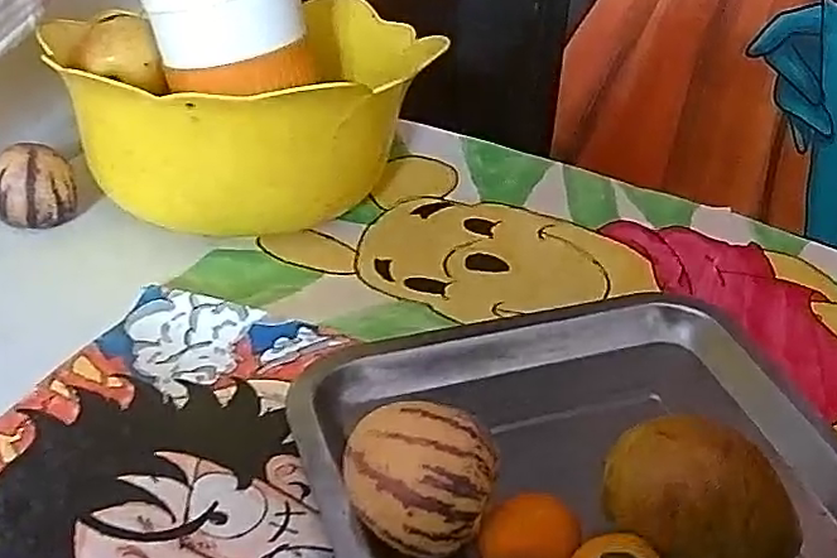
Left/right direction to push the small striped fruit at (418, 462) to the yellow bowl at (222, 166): left.
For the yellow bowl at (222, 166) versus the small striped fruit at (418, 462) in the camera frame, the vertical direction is up.
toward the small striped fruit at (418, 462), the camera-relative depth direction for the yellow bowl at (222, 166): closer
